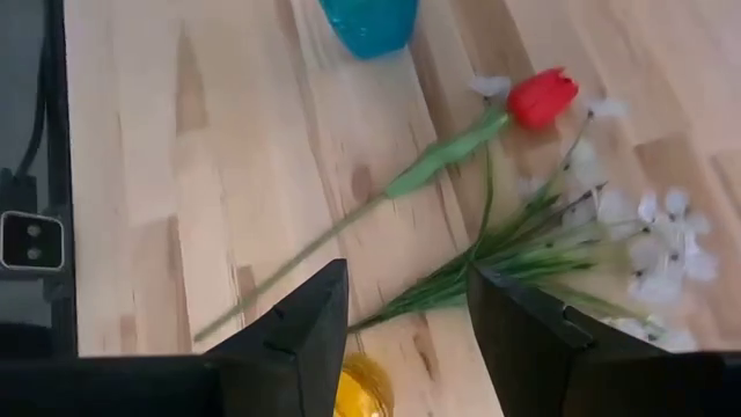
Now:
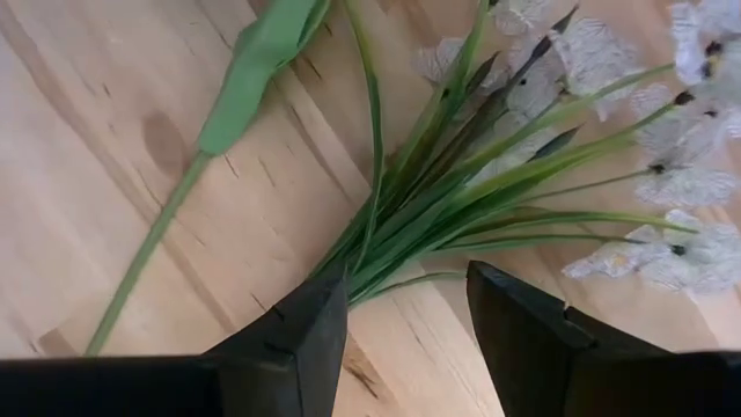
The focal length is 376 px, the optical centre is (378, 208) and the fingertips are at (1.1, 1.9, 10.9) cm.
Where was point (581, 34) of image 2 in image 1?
[608, 193]
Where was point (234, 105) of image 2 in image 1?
[412, 177]
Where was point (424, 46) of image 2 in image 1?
[523, 178]
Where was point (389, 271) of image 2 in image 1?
[458, 292]
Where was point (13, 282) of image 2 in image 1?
[240, 230]
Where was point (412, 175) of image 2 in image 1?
[499, 242]
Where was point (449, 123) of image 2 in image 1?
[527, 221]
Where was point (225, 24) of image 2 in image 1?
[419, 138]
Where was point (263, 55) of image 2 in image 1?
[442, 157]
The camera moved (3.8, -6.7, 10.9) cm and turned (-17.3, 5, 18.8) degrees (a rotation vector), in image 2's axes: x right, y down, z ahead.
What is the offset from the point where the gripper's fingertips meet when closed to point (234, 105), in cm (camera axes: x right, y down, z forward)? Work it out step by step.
Same point in image 1: (412, 177)
Lens distortion: small
Corrected for the turn = (412, 177) rotated by (17.3, -5, -18.8) degrees = (349, 54)
Shift in x = 349 - 234 = 115 px
Pixels from centre = 349 - 378 = -29 px
Depth = (focal length * move right - pixels from centre * move ahead) / shift = (376 * 3.8 - (-29) * 10.9) / 115 = (1428.8 - (-316.1)) / 115 = 1744.9 / 115 = 15.2 cm
Right of the camera = (x - centre x) * depth / focal length = (234 - 378) * 15.2 / 376 = -5.8 cm
Down from the camera = (y - centre y) * depth / focal length = (105 - 208) * 15.2 / 376 = -4.2 cm
From the fingertips = (right, down, depth) - fingertips = (-5.8, -4.2, 15.2) - (1.1, 1.9, 10.9) = (-6.9, -6.1, 4.3) cm
If I closed now, would that point be between the fingertips? no
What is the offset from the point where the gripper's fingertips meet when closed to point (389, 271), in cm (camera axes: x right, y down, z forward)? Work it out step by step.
Same point in image 1: (458, 292)
Lens distortion: small
Corrected for the turn = (458, 292) rotated by (17.3, -5, -18.8) degrees = (428, 154)
Shift in y = 154 - 271 = -117 px
Pixels from centre = 154 - 208 = -54 px
Depth = (focal length * move down - pixels from centre * move ahead) / shift = (376 * (-6.7) - (-54) * 10.9) / (-117) = (-2519.2 - (-588.6)) / (-117) = -1930.6 / (-117) = 16.5 cm
Right of the camera = (x - centre x) * depth / focal length = (389 - 378) * 16.5 / 376 = 0.5 cm
Down from the camera = (y - centre y) * depth / focal length = (271 - 208) * 16.5 / 376 = 2.8 cm
From the fingertips = (right, down, depth) - fingertips = (0.5, 2.8, 16.5) - (1.1, 1.9, 10.9) = (-0.6, 0.9, 5.6) cm
If I closed now, would that point be between the fingertips? no
